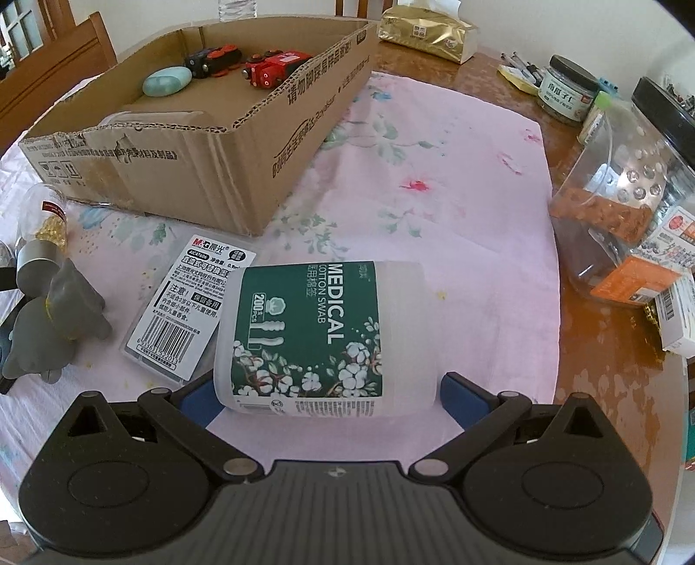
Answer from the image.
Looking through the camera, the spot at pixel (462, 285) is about 7 in away.
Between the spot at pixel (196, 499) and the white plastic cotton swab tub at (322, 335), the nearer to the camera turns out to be the spot at pixel (196, 499).
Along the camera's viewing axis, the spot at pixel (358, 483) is 2 in out.
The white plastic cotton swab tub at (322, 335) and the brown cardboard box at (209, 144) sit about 4 in from each other.
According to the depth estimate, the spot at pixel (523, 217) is 8 in from the camera.
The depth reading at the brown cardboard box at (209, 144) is 5 in.
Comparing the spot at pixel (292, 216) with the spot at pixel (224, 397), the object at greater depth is the spot at pixel (292, 216).
